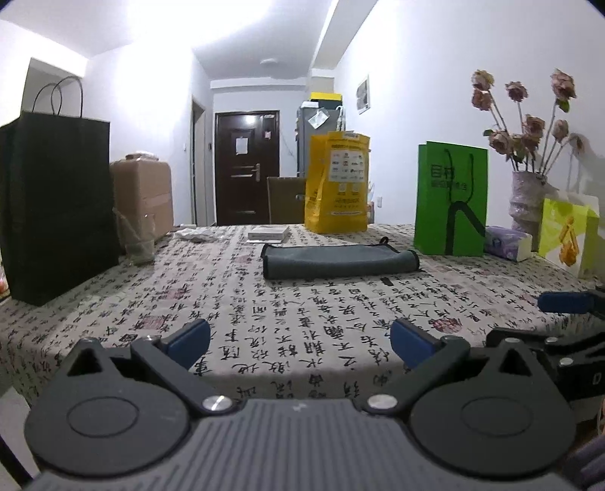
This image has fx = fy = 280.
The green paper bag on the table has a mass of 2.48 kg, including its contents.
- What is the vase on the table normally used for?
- It is normally used for holding flowers.
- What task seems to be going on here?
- Handling items on a table
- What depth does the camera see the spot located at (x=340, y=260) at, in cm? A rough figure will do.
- 50 centimetres
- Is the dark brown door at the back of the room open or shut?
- The dark brown door is shut.
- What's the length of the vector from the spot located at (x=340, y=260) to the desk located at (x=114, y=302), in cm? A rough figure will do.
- 39 centimetres
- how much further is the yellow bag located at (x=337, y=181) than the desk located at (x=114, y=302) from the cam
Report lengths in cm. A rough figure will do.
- 44 centimetres
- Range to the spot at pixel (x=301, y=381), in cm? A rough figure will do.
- 25 centimetres
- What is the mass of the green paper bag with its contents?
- 2.48 kg
